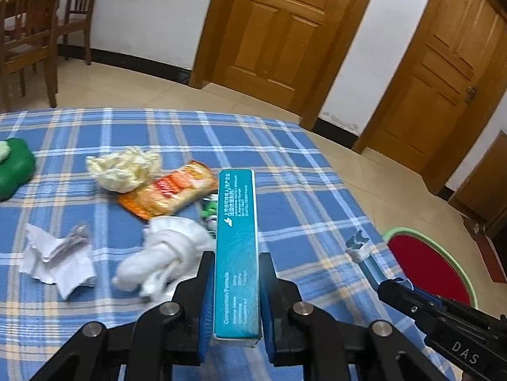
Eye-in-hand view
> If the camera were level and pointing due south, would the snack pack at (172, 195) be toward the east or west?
east
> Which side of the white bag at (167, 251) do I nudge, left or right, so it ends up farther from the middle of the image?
right
